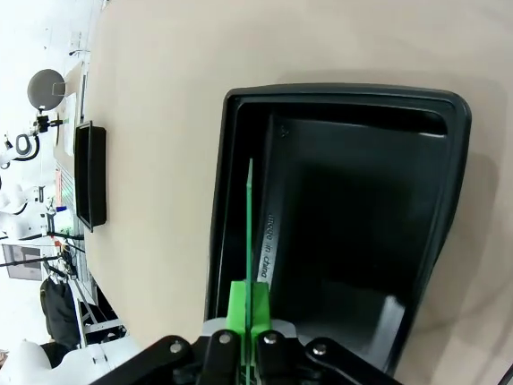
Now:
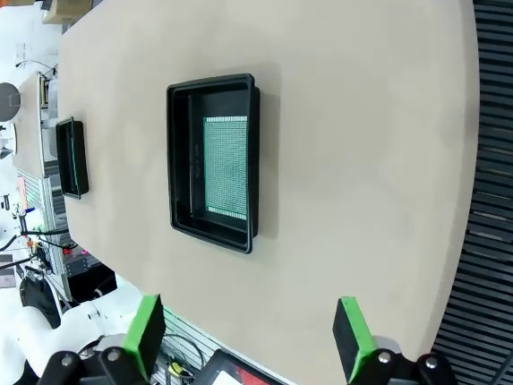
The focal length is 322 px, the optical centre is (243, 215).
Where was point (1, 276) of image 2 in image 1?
[26, 268]
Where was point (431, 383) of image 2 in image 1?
on the gripper
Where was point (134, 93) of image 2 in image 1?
[172, 97]
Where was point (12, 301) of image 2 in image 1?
[34, 297]
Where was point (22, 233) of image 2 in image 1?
[49, 233]
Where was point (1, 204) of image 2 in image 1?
[35, 195]
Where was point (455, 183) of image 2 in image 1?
out of view
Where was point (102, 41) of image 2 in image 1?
[138, 18]
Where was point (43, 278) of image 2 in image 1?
[67, 282]
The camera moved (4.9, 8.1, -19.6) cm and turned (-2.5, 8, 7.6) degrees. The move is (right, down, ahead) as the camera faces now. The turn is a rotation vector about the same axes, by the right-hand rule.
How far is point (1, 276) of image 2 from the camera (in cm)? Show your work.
Same point in image 1: (26, 268)
Lens distortion: too large to triangulate
Depth ≈ 233.5 cm
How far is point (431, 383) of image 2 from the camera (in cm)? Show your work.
Same point in image 1: it moves with the camera, so can't triangulate
Depth ≈ 7.7 cm
